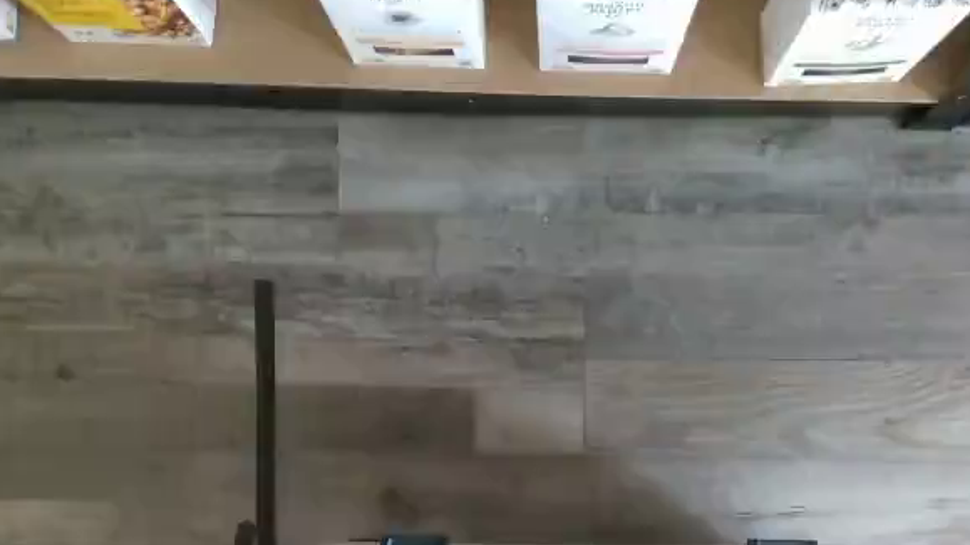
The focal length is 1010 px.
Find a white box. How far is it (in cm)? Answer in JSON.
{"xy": [823, 34], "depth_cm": 78.3}
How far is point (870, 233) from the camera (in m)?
0.989
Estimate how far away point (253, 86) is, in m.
0.938
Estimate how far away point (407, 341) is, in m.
0.999
